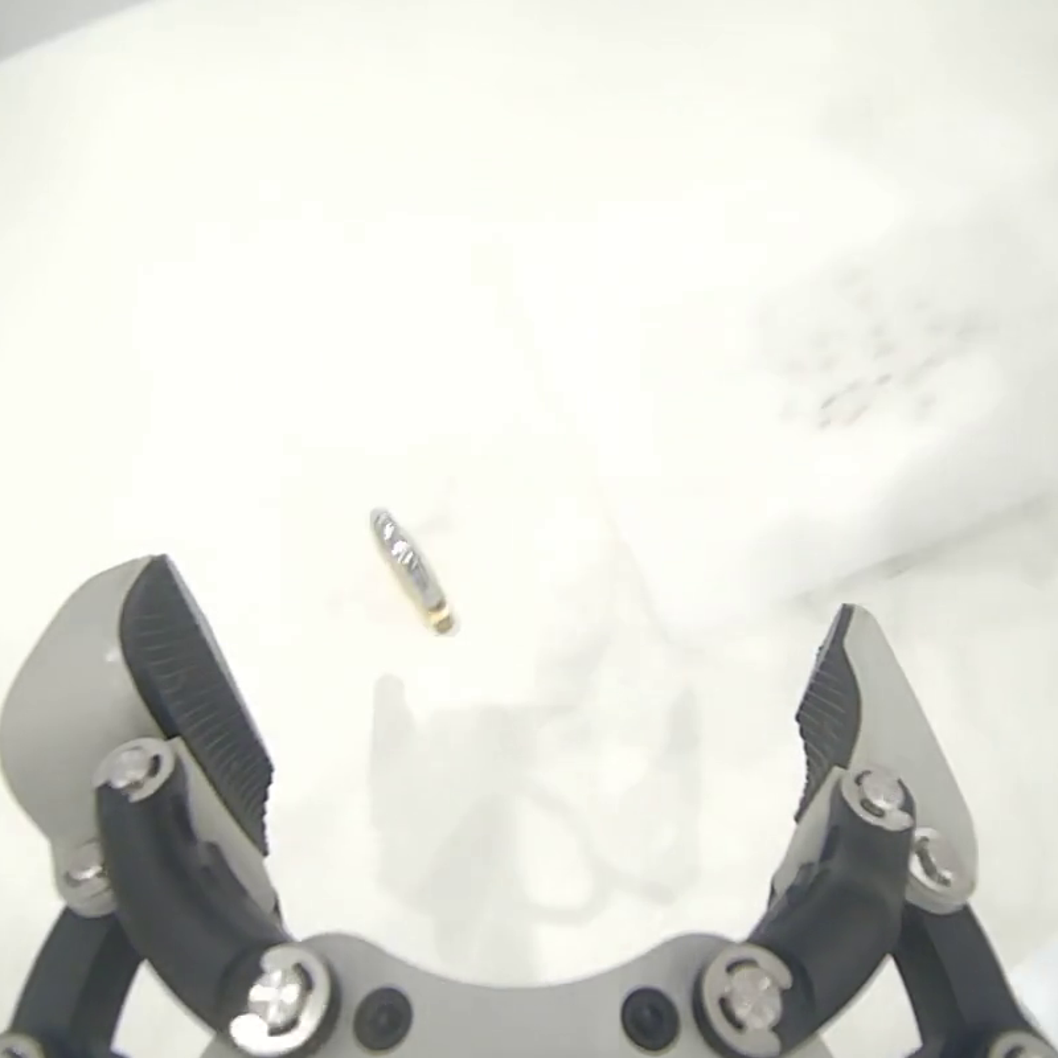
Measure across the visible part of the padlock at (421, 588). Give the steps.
Real size ~ 5.5 cm
Edges: (375, 510), (448, 632)
Apparent size = sqrt((448 - 375)**2 + (632 - 510)**2) = 142 px
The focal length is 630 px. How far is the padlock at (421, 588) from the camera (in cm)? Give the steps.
Depth = focal length * real size / apparent size = 630 * 5.5 / 142 = 24.4 cm
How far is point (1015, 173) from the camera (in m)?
0.317
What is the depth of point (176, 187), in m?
0.277
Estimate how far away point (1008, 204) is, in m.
0.312
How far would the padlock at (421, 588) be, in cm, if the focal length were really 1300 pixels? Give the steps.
Depth = focal length * real size / apparent size = 1300 * 5.5 / 142 = 50.4 cm
